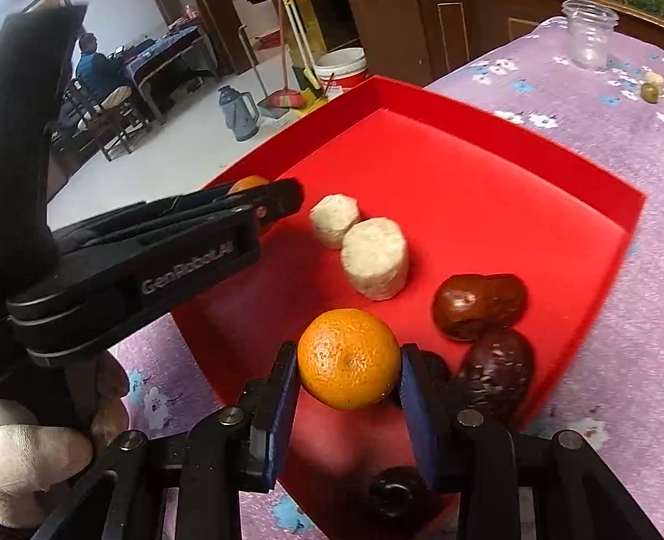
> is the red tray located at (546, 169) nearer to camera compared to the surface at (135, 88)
yes
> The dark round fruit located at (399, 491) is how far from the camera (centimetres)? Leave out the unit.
10.5
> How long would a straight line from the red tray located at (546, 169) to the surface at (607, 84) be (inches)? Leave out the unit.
9.6
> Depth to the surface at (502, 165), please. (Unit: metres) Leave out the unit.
0.211
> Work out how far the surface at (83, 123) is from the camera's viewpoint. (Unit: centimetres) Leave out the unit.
253.0
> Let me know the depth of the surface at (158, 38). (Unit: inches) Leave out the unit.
133.4
